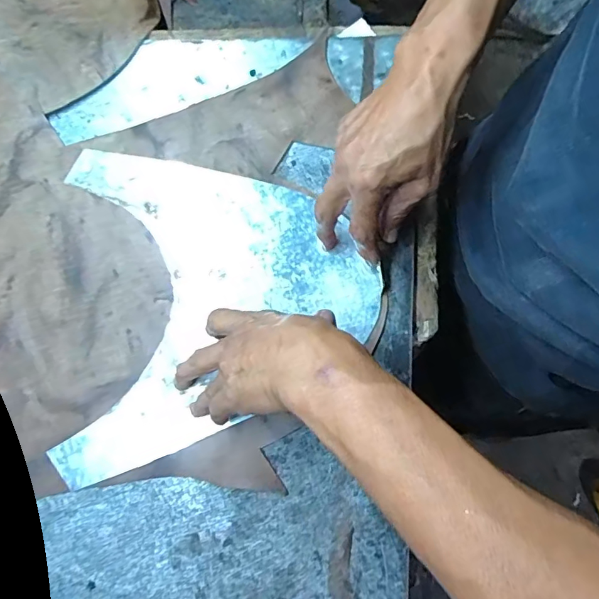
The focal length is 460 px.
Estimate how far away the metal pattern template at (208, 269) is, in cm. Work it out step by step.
Edges: (88, 149), (88, 487)
Physical size ≈ 30.4 cm
Size in pixels = 487 - 149 = 338 px
Depth = focal length · physical size / size in pixels = 460 · 30.4 / 338 = 41.4 cm
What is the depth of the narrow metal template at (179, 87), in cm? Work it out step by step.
Edges: (56, 133), (305, 37)
Physical size ≈ 27.3 cm
Size in pixels = √((305 - 56)² + (133 - 37)²) = 267 px
Depth = focal length · physical size / size in pixels = 460 · 27.3 / 267 = 47.0 cm
